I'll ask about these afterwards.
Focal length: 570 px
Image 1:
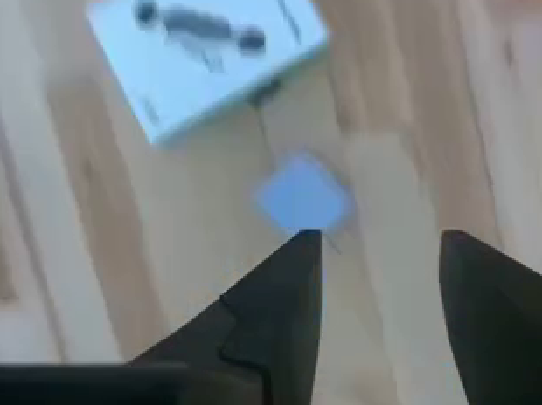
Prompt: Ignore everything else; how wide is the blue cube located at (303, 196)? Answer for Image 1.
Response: 4.6 centimeters.

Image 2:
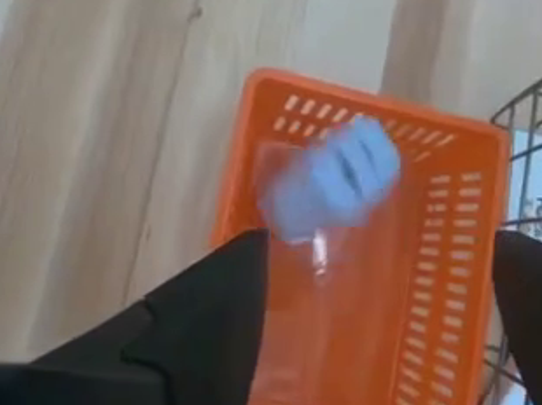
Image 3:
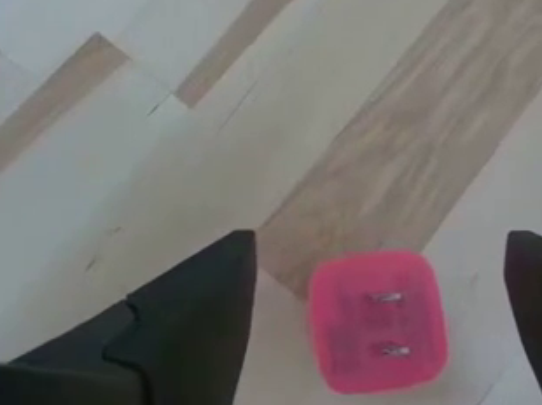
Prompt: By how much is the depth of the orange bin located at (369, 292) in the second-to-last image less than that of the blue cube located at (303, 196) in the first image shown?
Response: 4.3 centimeters.

